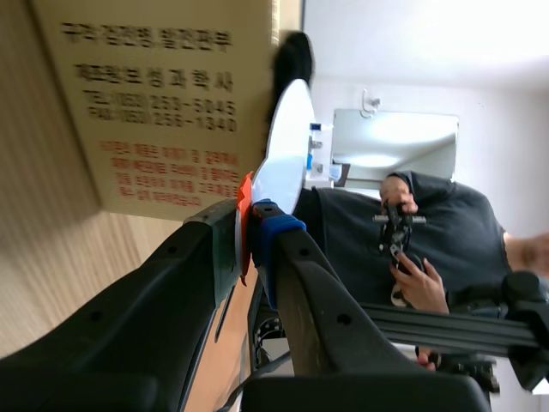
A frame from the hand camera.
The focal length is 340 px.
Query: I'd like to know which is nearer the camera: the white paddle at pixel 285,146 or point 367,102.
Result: The white paddle at pixel 285,146.
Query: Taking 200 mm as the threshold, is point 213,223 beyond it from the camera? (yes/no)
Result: No.
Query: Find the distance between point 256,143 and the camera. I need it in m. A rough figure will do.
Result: About 0.16 m.
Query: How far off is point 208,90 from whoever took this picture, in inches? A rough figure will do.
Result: About 6 in.
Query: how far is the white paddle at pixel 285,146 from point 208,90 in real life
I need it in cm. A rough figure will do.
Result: About 4 cm.
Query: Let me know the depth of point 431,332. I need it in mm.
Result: About 776 mm.
